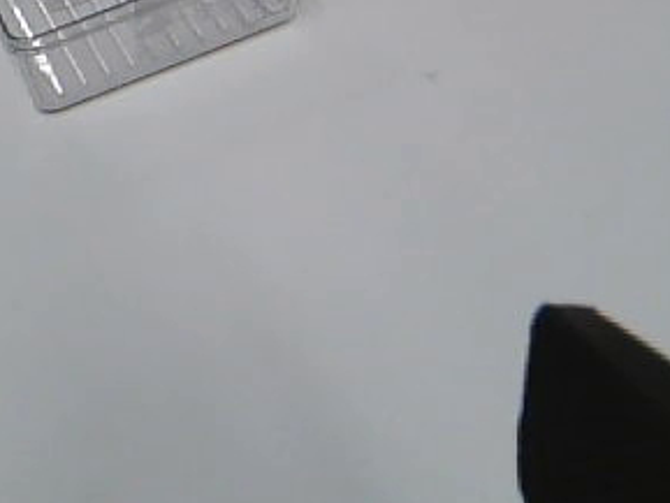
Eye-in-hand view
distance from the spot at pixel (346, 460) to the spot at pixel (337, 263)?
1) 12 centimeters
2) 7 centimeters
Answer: 2
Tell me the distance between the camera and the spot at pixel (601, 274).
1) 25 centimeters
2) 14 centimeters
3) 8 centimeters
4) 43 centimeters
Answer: 4
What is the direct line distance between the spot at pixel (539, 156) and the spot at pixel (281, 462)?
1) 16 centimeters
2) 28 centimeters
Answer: 1
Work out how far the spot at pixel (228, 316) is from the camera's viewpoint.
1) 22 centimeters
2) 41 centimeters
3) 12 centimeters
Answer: 2
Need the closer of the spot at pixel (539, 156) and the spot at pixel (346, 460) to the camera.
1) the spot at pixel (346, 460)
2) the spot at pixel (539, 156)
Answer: 1
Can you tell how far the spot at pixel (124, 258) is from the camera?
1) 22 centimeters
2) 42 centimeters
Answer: 2
